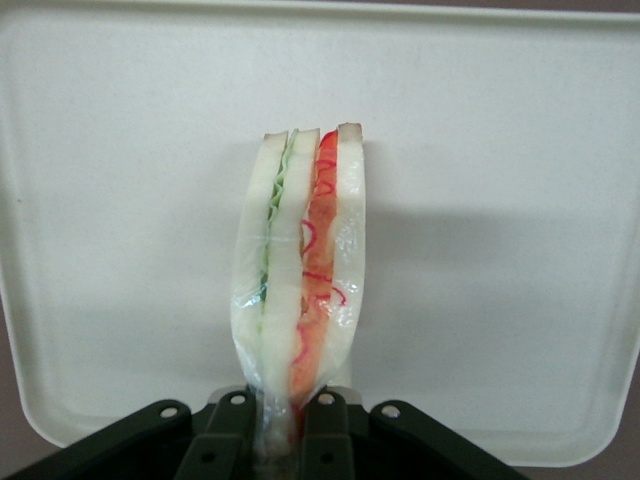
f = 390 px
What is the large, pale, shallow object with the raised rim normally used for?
Holding or carrying items

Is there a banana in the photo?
No, there is no banana in the photo.

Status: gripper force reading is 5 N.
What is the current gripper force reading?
The gripper force reading is 5 N.

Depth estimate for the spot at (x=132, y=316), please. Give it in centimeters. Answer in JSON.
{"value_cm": 24}

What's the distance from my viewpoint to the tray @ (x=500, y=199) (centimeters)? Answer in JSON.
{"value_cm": 22}

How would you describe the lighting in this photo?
Dim, with soft shadows

